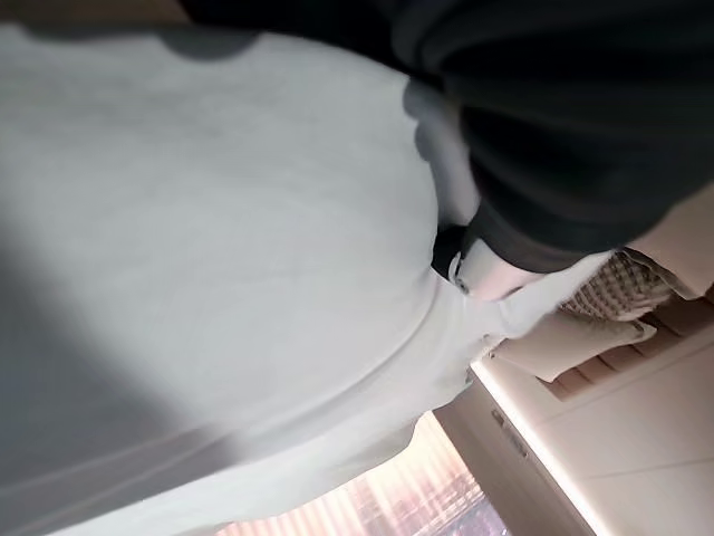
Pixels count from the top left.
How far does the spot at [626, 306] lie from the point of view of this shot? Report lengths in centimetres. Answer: 105.1 cm
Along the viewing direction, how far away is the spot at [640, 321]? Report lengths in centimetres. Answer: 113.0 cm
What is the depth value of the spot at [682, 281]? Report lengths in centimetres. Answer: 94.9 cm
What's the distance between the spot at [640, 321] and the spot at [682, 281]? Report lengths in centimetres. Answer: 22.1 cm
